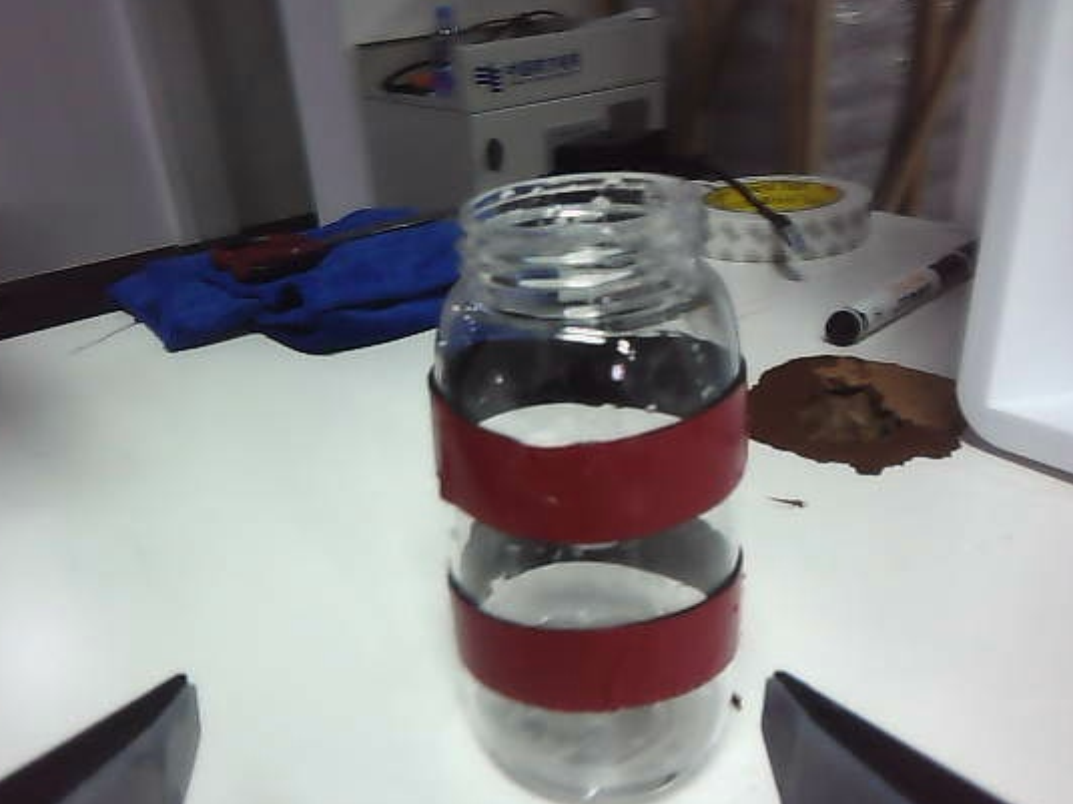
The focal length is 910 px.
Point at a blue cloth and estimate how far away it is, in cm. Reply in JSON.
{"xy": [378, 289], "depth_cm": 48.1}
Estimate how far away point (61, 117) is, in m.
3.29
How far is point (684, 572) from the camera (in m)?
0.17
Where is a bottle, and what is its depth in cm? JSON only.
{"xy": [586, 383], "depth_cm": 15.1}
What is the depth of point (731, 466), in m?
0.17
